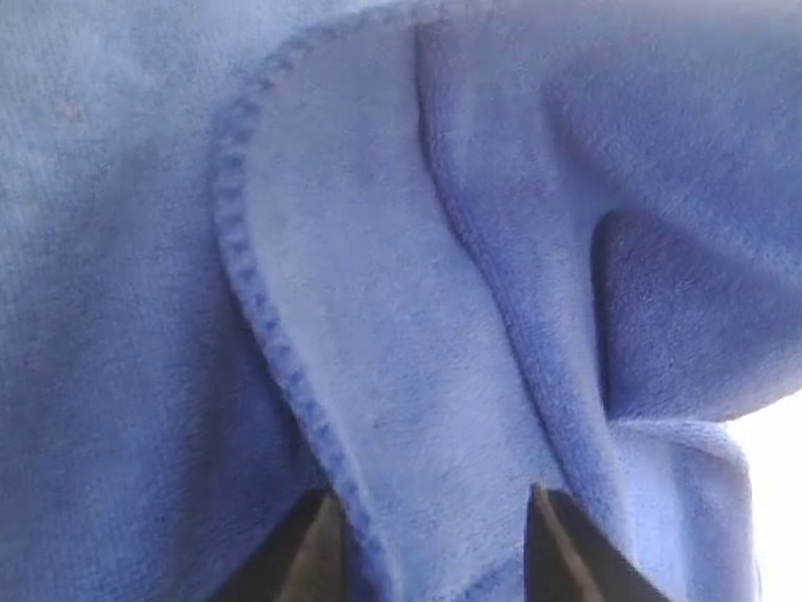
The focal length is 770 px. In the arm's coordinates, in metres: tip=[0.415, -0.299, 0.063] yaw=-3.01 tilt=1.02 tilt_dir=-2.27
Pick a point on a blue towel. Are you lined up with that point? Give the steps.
Blue towel: pixel (429, 258)
Going straight down, the gripper lands at: (357, 544)
Error right in the image ≈ 0.026 m
Error up in the image ≈ 0.060 m
Image right, in the arm's axes = (cos(yaw), sin(yaw)) = (cos(-3.01), sin(-3.01)) = (-0.991, -0.131)
Image up, in the arm's axes = (-sin(yaw), cos(yaw)) = (0.131, -0.991)
Move = error right × image right + error up × image up = 0.026 × (-0.991, -0.131) + 0.060 × (0.131, -0.991) = (-0.018, -0.063) m
New position = tip + move = (0.415, -0.299) + (-0.018, -0.063) = (0.397, -0.362) m
Length of the move = √((-0.018)² + (-0.063)²) = 0.066 m
Lined up (within 0.02 m)? 0.066 ≥ 0.02, so no
